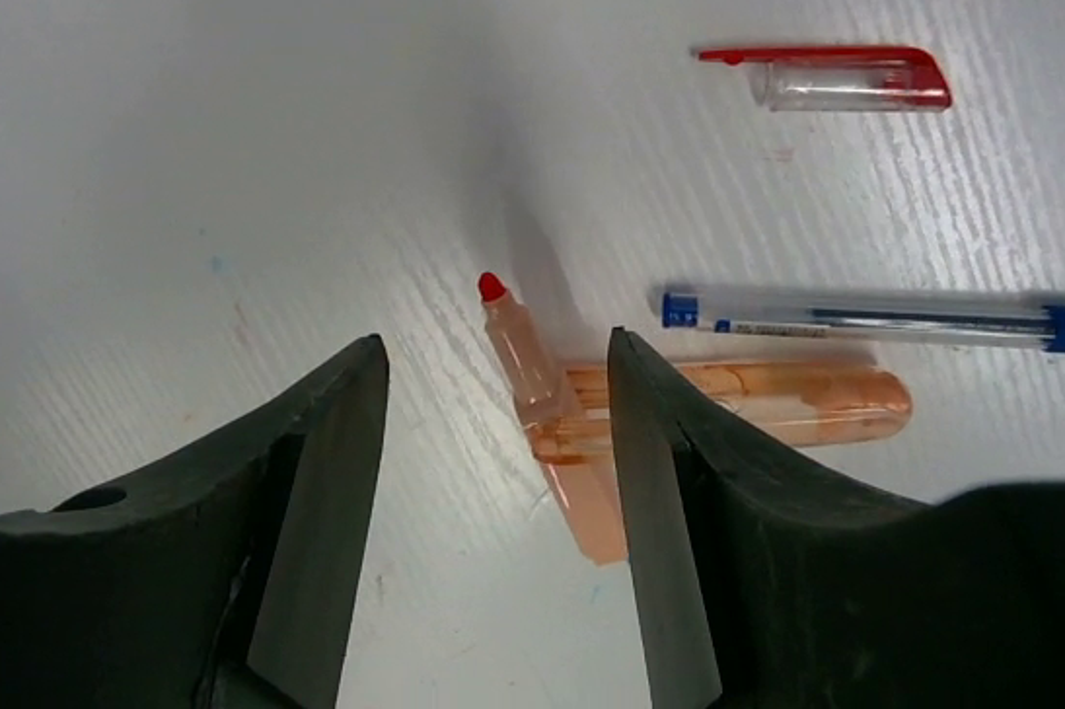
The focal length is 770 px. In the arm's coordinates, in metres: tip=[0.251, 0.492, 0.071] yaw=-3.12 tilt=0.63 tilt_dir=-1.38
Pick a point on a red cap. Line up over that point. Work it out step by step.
Red cap: pixel (491, 289)
Spot straight below the gripper: (522, 288)
Gap right in the image ≈ -0.007 m
Gap up in the image ≈ 0.000 m
Image right, in the arm's axes = (cos(yaw), sin(yaw)) = (cos(-3.12), sin(-3.12)) = (-1.000, -0.022)
Image up, in the arm's axes = (-sin(yaw), cos(yaw)) = (0.022, -1.000)
Move = gap right * image right + gap up * image up = -0.007 * (-1.000, -0.022) + 0.000 * (0.022, -1.000) = (0.007, 0.000) m
Target = tip + move = (0.251, 0.492) + (0.007, 0.000) = (0.258, 0.492) m
Length of the move = sqrt(0.007^2 + 0.000^2) = 0.007 m
Lined up already (within 0.02 m)? 0.007 < 0.02, so yes
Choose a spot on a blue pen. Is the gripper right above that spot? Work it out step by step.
Blue pen: pixel (1058, 328)
Spot straight below the gripper: (522, 288)
Gap right in the image ≈ 0.118 m
Gap up in the image ≈ -0.005 m
Image right, in the arm's axes = (cos(yaw), sin(yaw)) = (cos(-3.12), sin(-3.12)) = (-1.000, -0.022)
Image up, in the arm's axes = (-sin(yaw), cos(yaw)) = (0.022, -1.000)
Move = gap right * image right + gap up * image up = 0.118 * (-1.000, -0.022) + (-0.005) * (0.022, -1.000) = (-0.118, 0.002) m
Target = tip + move = (0.251, 0.492) + (-0.118, 0.002) = (0.133, 0.494) m
Length of the move = sqrt((-0.118)^2 + 0.002^2) = 0.118 m
Lined up (within 0.02 m)? 0.118 >= 0.02, so no
